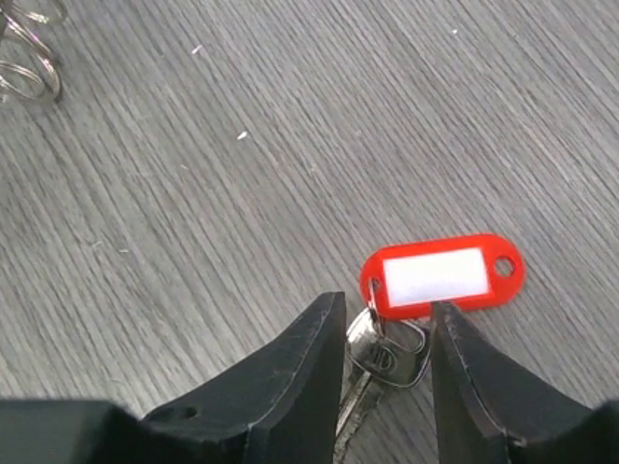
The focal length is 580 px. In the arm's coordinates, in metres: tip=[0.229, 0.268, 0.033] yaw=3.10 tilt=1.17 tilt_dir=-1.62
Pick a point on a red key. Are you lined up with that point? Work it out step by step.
Red key: at (469, 270)
Going straight down, the gripper lands at: (381, 326)
Gap right in the picture ≈ 0.024 m
Gap up in the picture ≈ 0.016 m
Picture right, in the arm's axes = (cos(yaw), sin(yaw)) = (cos(3.10), sin(3.10)) = (-0.999, 0.042)
Picture up, in the arm's axes = (-sin(yaw), cos(yaw)) = (-0.042, -0.999)
Move = gap right × picture right + gap up × picture up = 0.024 × (-0.999, 0.042) + 0.016 × (-0.042, -0.999) = (-0.025, -0.015) m
Goal = tip + move = (0.229, 0.268) + (-0.025, -0.015) = (0.204, 0.253) m
Length of the move = √((-0.025)² + (-0.015)²) = 0.029 m
Lined up (within 0.02 m)? 0.029 ≥ 0.02, so no
